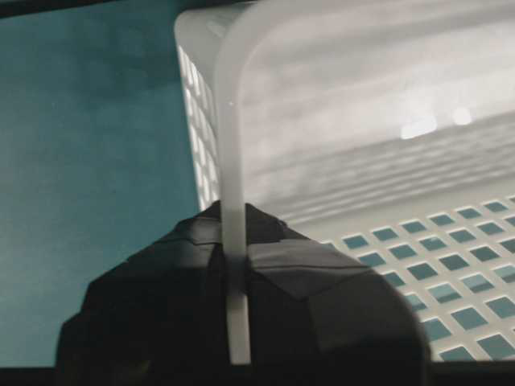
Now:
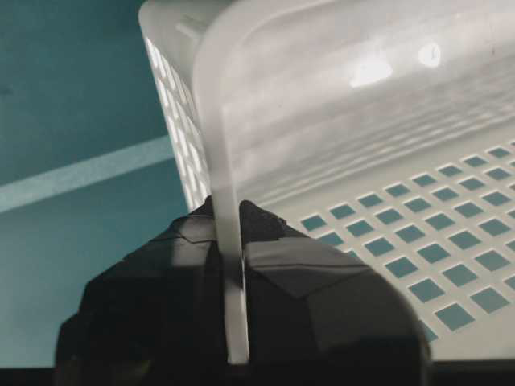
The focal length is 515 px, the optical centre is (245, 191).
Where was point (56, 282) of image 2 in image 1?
out of view
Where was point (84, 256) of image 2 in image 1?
out of view
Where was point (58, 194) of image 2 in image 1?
out of view
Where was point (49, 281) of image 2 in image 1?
out of view
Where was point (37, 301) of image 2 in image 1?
out of view
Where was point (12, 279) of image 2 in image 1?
out of view
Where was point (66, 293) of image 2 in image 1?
out of view
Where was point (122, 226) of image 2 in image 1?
out of view
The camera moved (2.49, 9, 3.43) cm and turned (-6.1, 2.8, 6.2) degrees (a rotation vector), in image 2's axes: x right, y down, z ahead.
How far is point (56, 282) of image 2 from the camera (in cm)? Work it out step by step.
Match in image 1: out of view, so can't triangulate
Estimated depth ≈ 27.7 cm
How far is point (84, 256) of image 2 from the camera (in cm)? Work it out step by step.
Match in image 1: out of view, so can't triangulate
Estimated depth ≈ 27.5 cm
